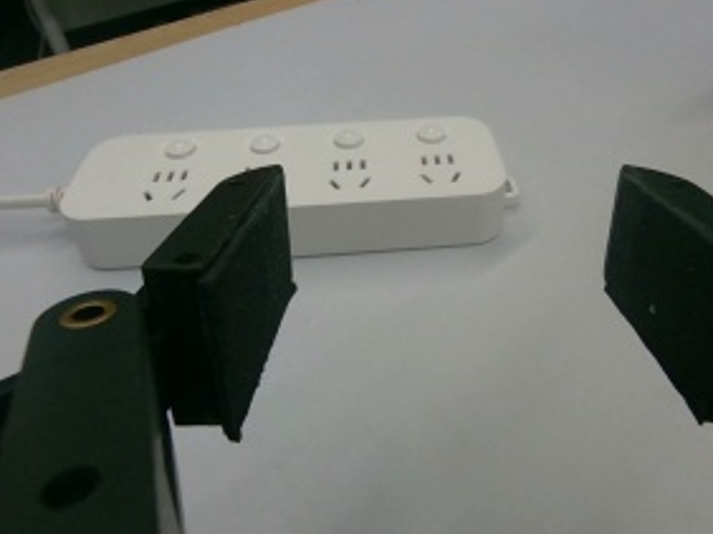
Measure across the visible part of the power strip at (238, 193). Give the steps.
Actual size ≈ 20.3 cm
Opposite edges: (61, 205), (505, 176)
Apparent size = sqrt((505 - 61)^2 + (205 - 176)^2) = 445 px
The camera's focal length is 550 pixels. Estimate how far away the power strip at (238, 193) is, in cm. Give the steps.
Depth = focal length * actual size / apparent size = 550 * 20.3 / 445 = 25.1 cm
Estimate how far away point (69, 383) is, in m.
0.06
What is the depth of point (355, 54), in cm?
43.9
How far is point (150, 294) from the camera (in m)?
0.07
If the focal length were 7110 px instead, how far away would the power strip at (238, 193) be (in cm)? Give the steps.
Depth = focal length * actual size / apparent size = 7110 * 20.3 / 445 = 324.3 cm
